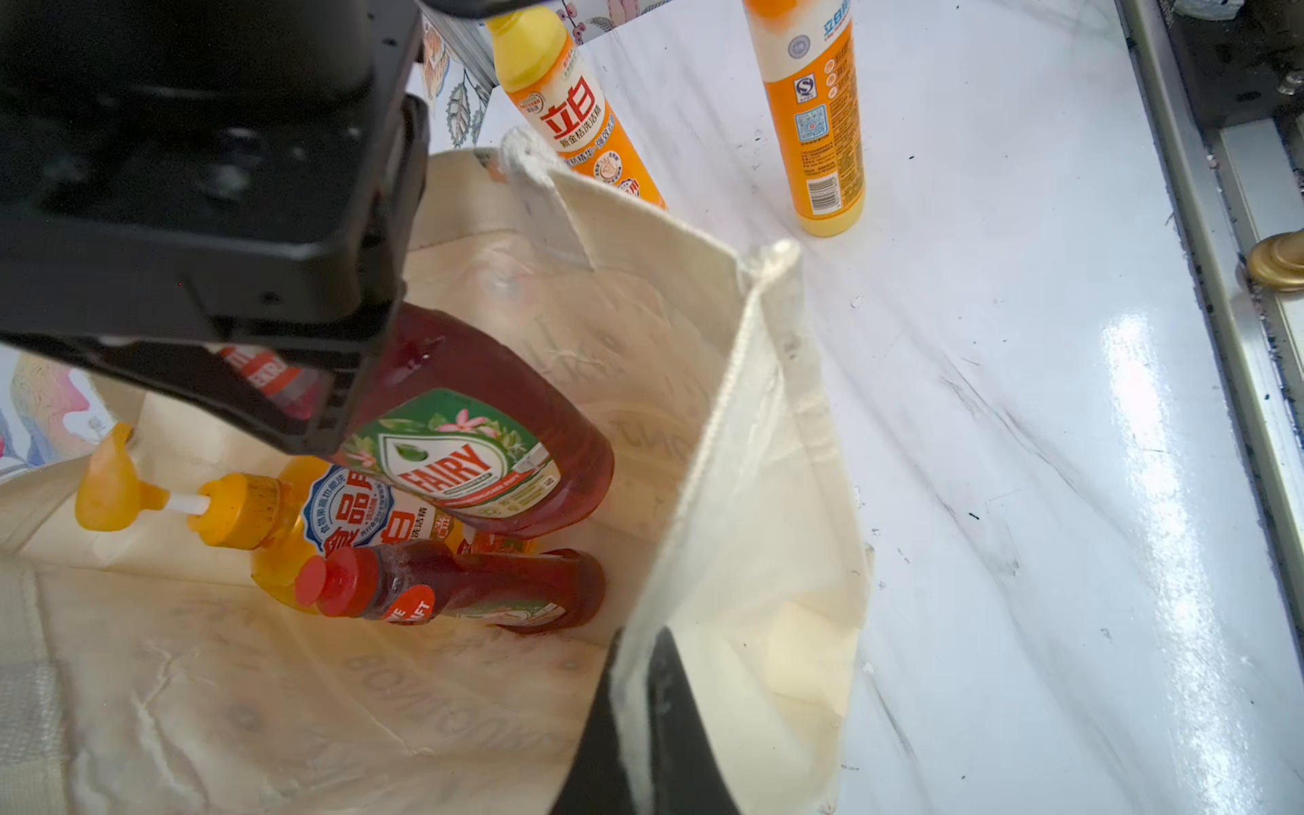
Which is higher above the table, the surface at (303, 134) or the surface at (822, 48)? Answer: surface at (303, 134)
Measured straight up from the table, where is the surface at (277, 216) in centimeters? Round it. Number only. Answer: 31
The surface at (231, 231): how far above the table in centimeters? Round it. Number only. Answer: 32
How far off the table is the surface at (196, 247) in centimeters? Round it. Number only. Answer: 32
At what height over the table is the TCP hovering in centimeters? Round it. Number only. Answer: 24
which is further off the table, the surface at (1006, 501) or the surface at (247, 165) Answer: surface at (247, 165)
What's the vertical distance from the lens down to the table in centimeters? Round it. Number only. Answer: 34
